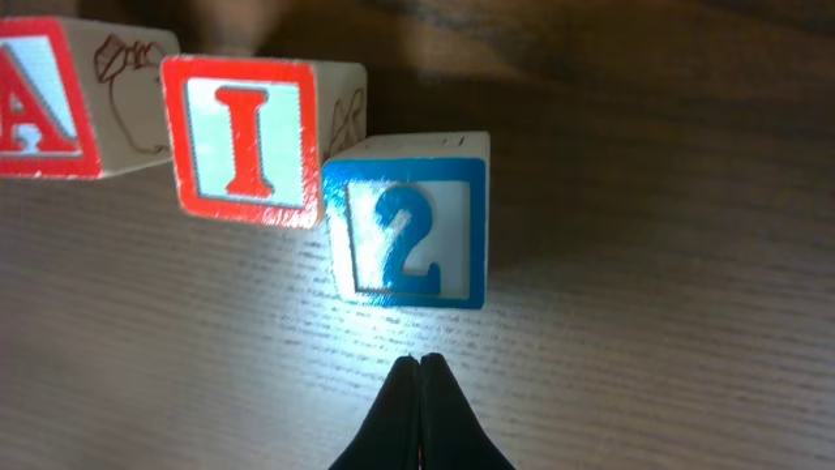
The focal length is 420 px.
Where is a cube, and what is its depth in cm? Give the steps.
Location: (407, 182)
Edge pixels: (328, 220), (487, 220)
Apparent size = 487 - 328 = 159 px
True size ≈ 2.9 cm
Distance = focal length · true size / apparent size = 420 · 2.9 / 159 = 7.7 cm
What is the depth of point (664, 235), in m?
0.098
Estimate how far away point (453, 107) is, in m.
0.097
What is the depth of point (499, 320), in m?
0.114
